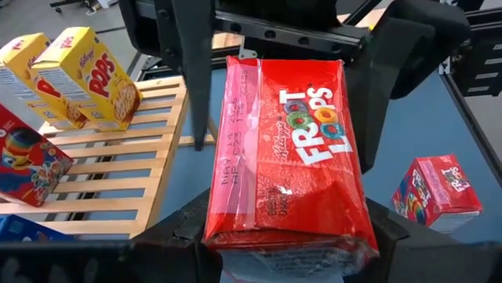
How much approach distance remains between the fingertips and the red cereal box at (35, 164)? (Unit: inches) 7.2 inches
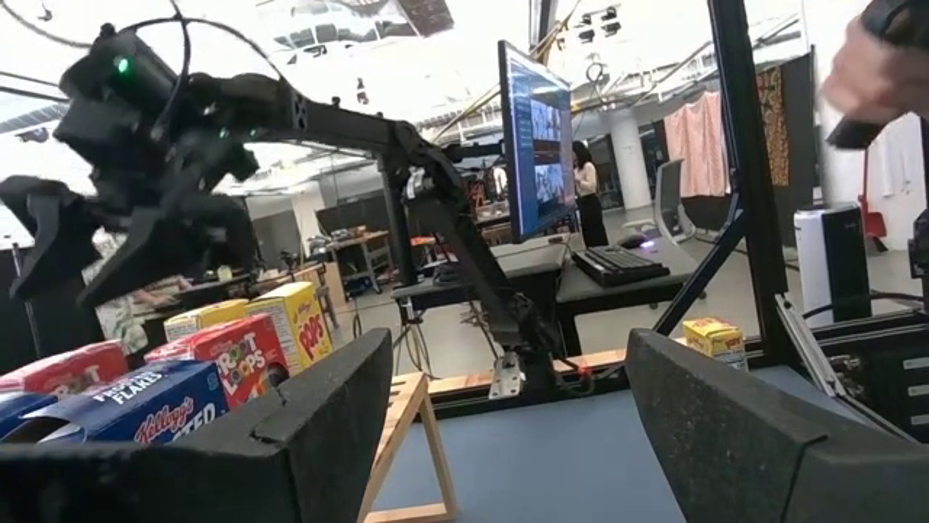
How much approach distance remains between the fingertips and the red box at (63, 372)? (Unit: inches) 6.2 inches
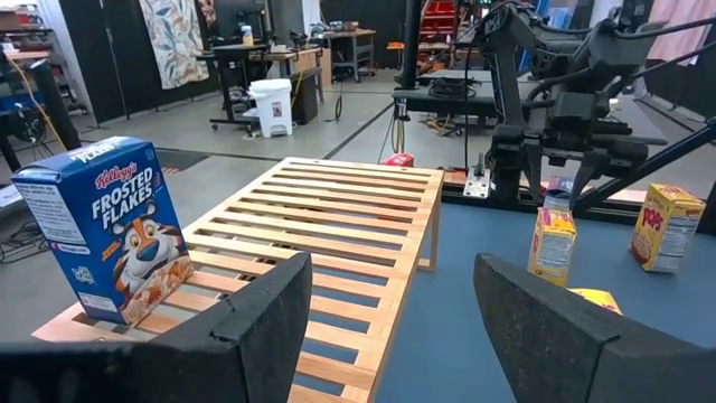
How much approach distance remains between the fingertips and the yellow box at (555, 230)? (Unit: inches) 12.7 inches
